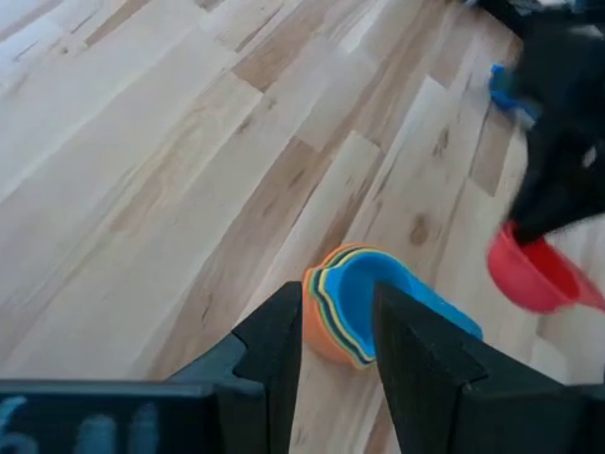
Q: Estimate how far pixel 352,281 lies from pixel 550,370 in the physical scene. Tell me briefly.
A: Measured in 3D, the distance from pixel 550,370 to pixel 352,281 is 0.259 metres.
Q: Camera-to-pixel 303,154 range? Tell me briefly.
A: In this image, the depth of pixel 303,154 is roughly 0.379 metres.
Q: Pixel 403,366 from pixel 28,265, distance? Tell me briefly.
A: Measured point to point, pixel 403,366 and pixel 28,265 are 0.272 metres apart.
